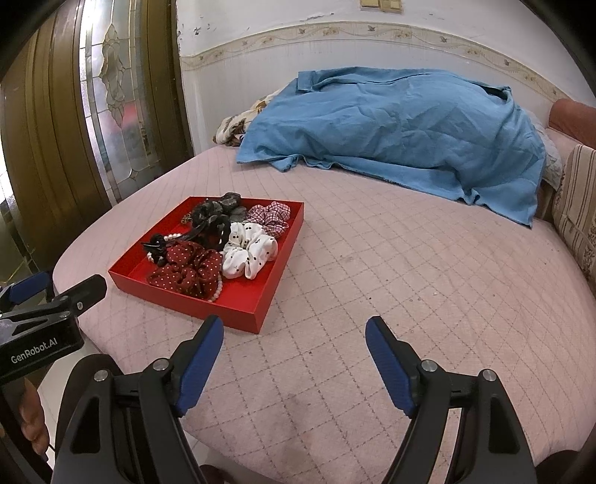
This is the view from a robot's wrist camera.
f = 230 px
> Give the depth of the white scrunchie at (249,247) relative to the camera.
Approx. 10.9 in.
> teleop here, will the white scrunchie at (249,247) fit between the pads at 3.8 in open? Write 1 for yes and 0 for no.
1
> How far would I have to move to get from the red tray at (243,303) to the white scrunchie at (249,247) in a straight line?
Approx. 2.7 in.
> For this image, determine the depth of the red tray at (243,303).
Approx. 10.1 in.
